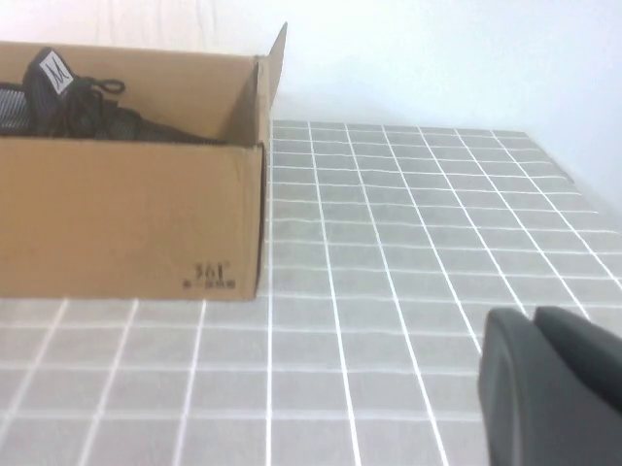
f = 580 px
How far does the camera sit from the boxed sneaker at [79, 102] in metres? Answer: About 0.483 m.
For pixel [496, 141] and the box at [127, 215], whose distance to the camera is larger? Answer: Pixel [496, 141].
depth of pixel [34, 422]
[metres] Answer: About 0.313 m.
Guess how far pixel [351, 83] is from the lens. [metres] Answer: About 0.701 m.
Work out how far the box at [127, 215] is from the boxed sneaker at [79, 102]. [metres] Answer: About 0.155 m.
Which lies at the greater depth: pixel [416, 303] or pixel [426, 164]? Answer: Pixel [426, 164].
